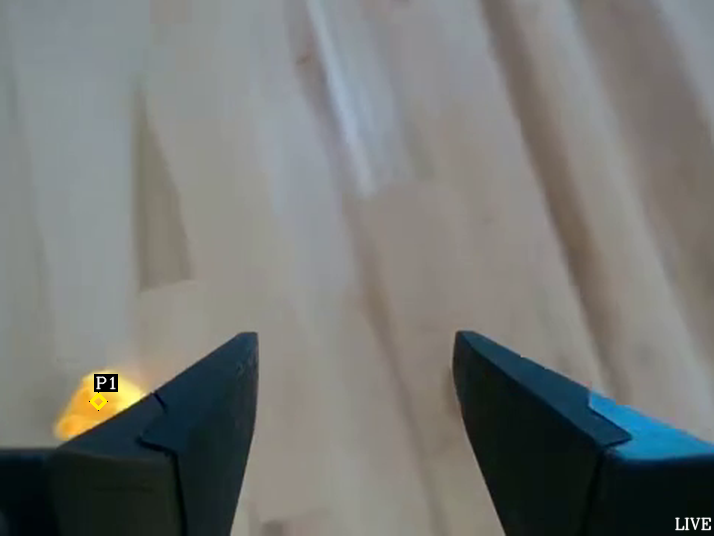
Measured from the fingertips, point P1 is 16.9 centimeters away.
